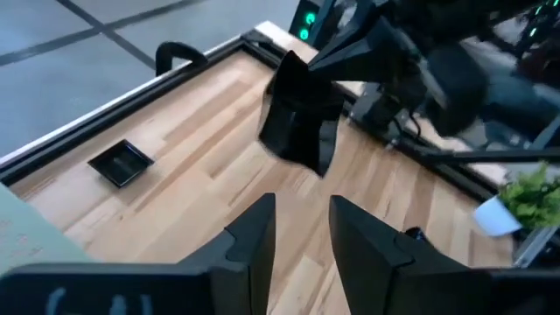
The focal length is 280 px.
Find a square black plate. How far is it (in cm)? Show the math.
Position in the image: (121, 163)
Endpoints: (105, 176), (136, 148)
Apparent size = √((136 − 105)² + (176 − 148)²) = 42 px
True size ≈ 5.9 cm
Distance = focal length × true size ÷ apparent size = 280 × 5.9 ÷ 42 = 39.3 cm
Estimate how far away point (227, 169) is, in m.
0.470
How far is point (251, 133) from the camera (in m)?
0.534
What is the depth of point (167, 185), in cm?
42.1
